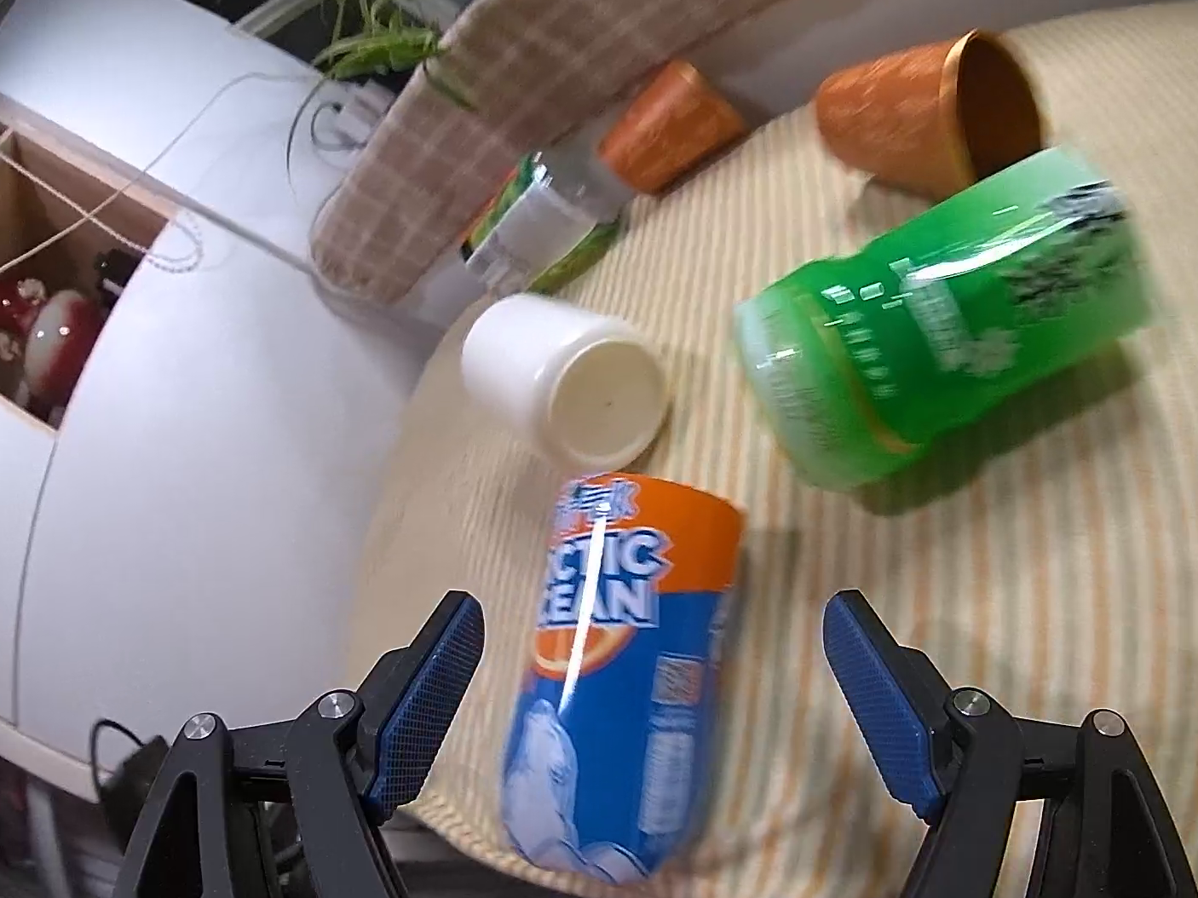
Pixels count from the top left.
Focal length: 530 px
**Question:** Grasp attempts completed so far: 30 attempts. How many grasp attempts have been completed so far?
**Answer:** 30 attempts

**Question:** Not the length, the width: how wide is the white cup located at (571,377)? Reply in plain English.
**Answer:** My estimate is 6.1 cm.

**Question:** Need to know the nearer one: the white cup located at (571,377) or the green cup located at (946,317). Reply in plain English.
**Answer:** It looks like the green cup is nearer.

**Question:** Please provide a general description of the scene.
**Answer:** Several containers, including a green one, a white one and a blue one with an orange top, lie on a surface covered with striped fabric. Orange cups and a clear container rest farther back, beside a checked cushion-like object and a trailing green plant. Two black gripper fingers with blue pads extend into the foreground, and white furniture stands to the left.

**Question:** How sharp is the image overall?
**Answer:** Somewhat blurred, with visible motion blur.

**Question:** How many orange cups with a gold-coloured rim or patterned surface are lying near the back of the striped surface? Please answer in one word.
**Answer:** Two

